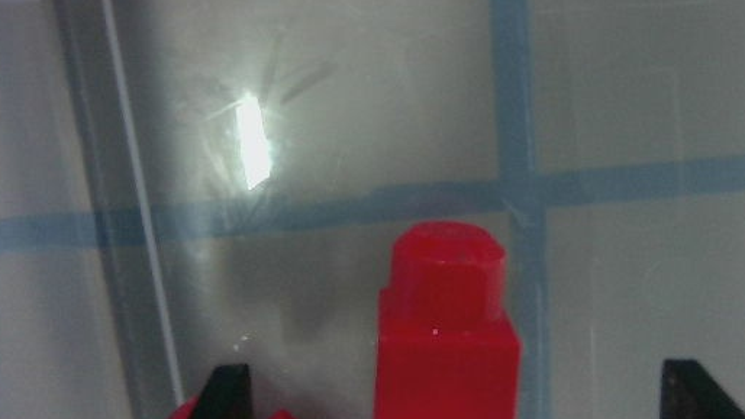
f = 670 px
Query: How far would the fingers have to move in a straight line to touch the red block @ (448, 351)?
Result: 19 millimeters
